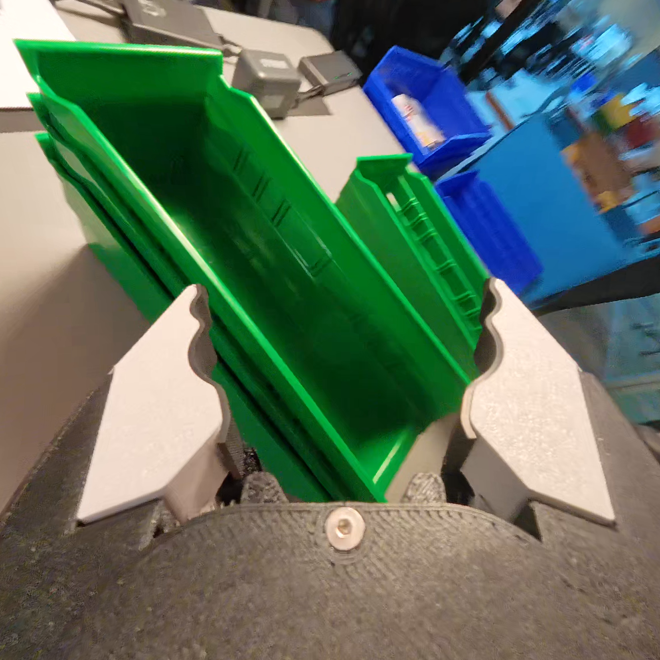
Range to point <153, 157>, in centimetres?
23.3 centimetres
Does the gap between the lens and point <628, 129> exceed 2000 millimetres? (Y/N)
Y
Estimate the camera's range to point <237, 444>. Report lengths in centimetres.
7.9 centimetres
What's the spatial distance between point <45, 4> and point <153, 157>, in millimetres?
259 millimetres
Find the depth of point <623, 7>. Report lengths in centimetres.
381.2 centimetres
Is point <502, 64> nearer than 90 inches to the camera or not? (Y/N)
N
